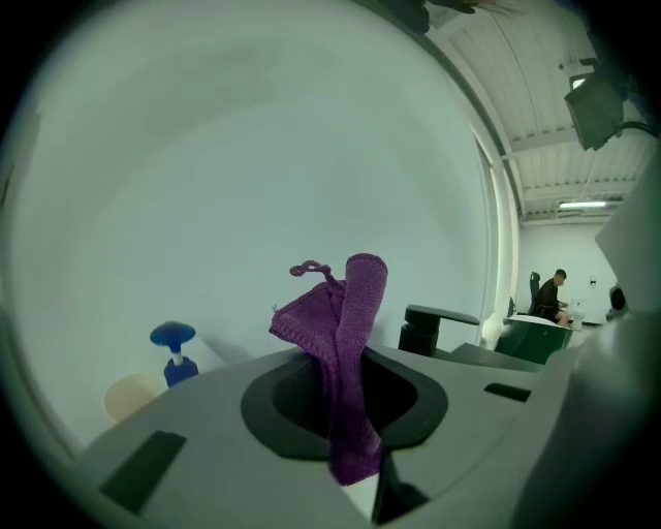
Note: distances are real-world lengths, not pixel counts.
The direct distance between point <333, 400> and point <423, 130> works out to 533 mm.
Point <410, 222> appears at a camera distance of 256 mm.
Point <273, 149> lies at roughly 153 mm from the camera.
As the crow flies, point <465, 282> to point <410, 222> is 319 mm.
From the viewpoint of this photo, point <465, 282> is 387 mm away.
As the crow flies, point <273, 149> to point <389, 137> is 219 mm.
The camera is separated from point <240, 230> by 145 mm.
